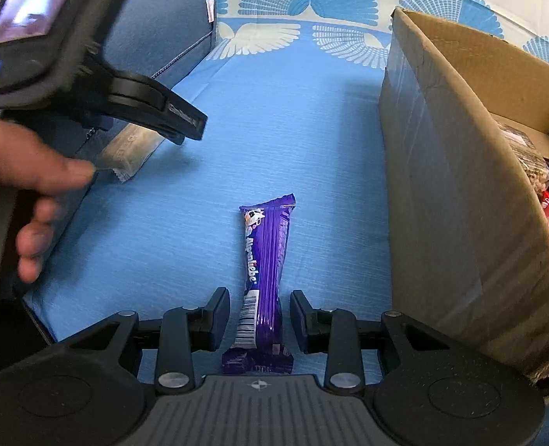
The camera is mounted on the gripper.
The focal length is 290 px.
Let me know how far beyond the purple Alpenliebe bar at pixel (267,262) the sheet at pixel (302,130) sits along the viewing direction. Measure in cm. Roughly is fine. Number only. 14
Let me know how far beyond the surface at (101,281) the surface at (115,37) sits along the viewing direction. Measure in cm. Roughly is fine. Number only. 6
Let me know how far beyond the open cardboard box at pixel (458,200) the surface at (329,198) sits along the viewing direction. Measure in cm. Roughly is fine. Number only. 13
